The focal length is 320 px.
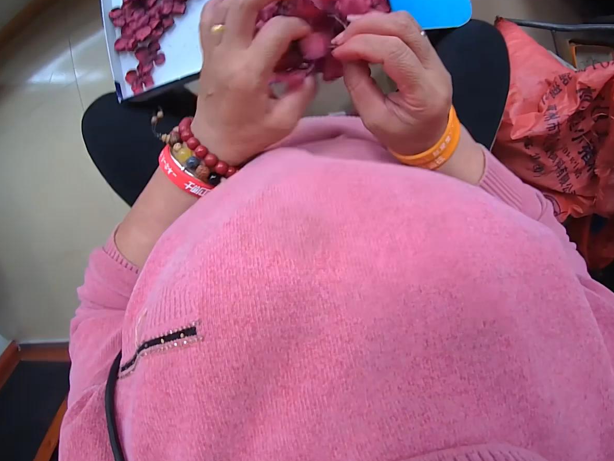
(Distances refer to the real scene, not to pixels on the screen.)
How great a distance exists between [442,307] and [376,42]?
14.9 centimetres

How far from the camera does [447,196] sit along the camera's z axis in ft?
0.52

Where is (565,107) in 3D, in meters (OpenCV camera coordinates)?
(0.528, -0.244, 0.454)

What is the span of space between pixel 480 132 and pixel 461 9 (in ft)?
0.69

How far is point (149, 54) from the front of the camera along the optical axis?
39.9 cm

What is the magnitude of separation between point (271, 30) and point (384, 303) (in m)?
0.18

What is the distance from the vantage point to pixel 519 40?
551 mm

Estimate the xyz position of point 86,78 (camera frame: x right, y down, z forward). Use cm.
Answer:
(-75.3, -50.6, 79.6)

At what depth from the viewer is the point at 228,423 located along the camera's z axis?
4.33 inches

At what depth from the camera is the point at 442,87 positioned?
0.564ft

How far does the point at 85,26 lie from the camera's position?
0.68m

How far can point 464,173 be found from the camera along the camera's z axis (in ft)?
0.79

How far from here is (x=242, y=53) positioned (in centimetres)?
17.8

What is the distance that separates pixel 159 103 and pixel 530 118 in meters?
0.73

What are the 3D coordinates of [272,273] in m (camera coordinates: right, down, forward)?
(-0.015, 0.019, 0.141)

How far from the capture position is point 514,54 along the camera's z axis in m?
0.55

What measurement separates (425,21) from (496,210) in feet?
1.22
